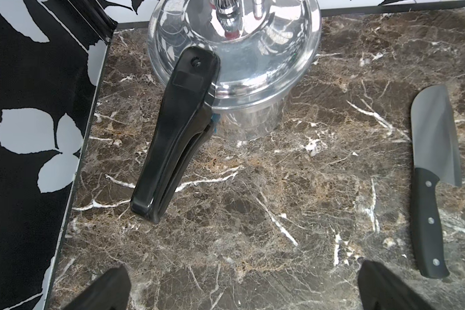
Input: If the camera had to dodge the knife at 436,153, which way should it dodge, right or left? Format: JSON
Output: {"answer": "left"}
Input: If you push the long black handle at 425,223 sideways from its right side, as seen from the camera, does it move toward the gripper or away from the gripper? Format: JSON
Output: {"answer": "toward the gripper"}
